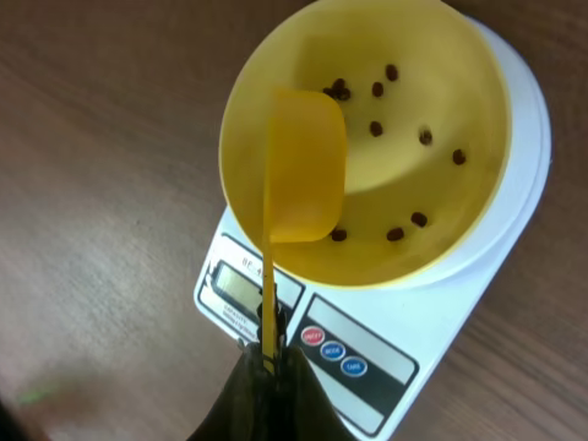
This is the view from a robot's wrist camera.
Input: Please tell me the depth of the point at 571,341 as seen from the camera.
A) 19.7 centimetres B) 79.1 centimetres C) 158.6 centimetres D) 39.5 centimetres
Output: A)
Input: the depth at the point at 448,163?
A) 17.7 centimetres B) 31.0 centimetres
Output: A)
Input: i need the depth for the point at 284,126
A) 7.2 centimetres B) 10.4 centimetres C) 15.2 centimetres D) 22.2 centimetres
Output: C)
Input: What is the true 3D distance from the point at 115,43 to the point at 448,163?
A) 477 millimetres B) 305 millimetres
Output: B)
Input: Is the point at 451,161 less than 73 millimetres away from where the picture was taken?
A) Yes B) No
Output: B)
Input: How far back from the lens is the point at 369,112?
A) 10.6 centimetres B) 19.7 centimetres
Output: B)
